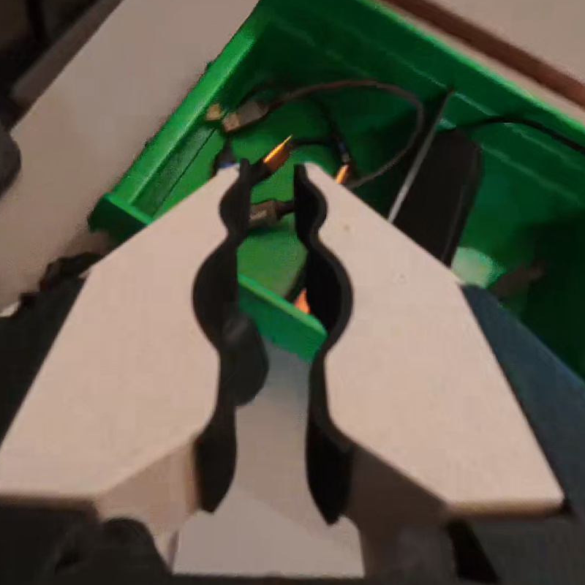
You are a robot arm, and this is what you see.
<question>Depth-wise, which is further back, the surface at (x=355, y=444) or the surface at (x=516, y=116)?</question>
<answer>The surface at (x=516, y=116)</answer>
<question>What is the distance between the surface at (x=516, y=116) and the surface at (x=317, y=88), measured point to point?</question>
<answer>136 mm</answer>
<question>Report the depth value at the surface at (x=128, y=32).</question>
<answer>426 mm</answer>
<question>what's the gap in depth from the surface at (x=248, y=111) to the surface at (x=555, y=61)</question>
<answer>113 mm</answer>
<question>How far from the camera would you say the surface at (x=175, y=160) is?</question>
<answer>391 mm</answer>
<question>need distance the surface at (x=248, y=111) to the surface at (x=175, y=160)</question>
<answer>67 mm</answer>
